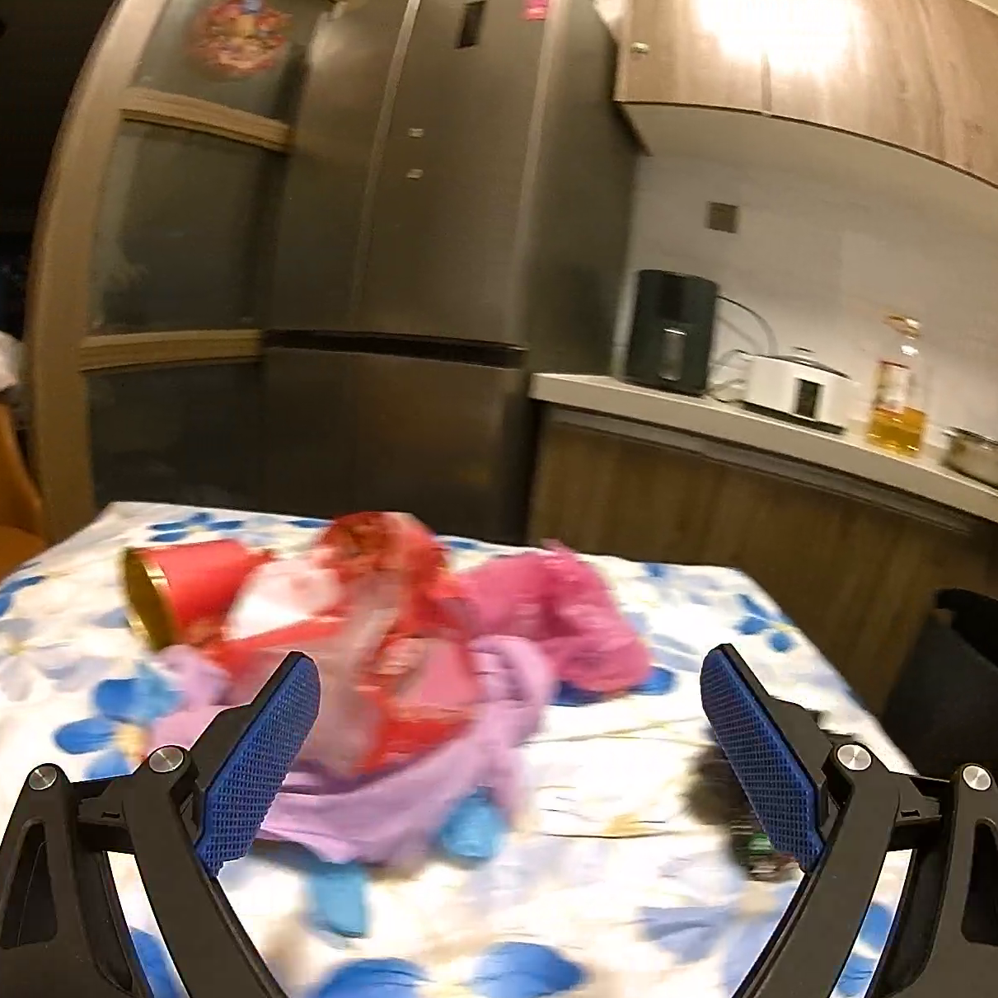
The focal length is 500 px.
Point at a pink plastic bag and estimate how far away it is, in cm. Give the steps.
Location: (559, 623)
Edge pixels: (478, 565), (650, 668)
Apparent span = √((650 - 478)² + (668 - 565)²) = 200 px
True span ≈ 12.5 cm
Depth = focal length × true span / apparent span = 500 × 12.5 / 200 = 31.2 cm
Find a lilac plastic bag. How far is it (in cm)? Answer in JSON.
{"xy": [419, 788], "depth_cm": 16.3}
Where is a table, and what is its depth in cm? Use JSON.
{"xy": [600, 928], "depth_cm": 15.0}
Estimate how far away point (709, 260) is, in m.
1.21
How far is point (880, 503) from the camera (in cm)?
72.6
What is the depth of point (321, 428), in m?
1.07
